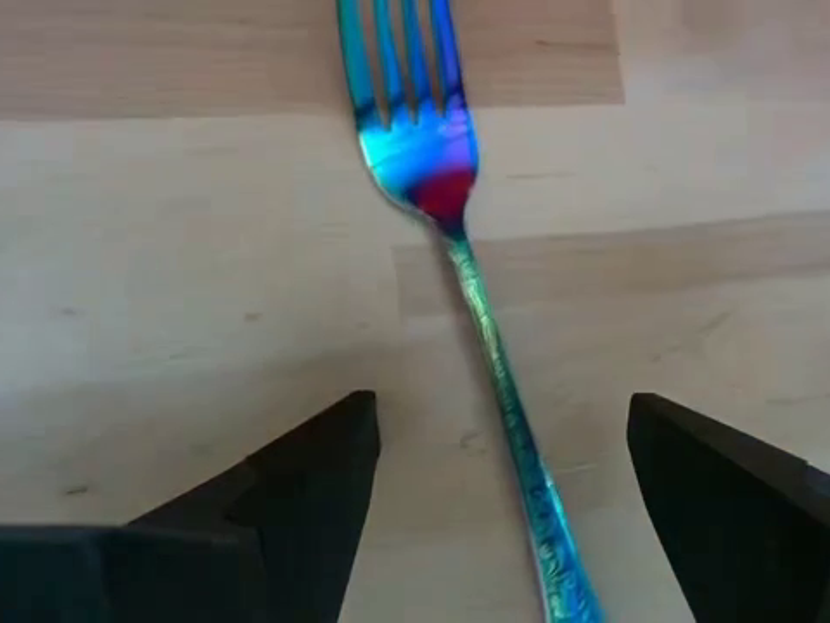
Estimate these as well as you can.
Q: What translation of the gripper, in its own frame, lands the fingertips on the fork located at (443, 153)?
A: 0.9 cm to the left, 4.8 cm up, 2.8 cm forward
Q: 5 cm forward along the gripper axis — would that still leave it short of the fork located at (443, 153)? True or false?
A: false
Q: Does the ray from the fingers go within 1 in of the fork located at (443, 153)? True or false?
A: false
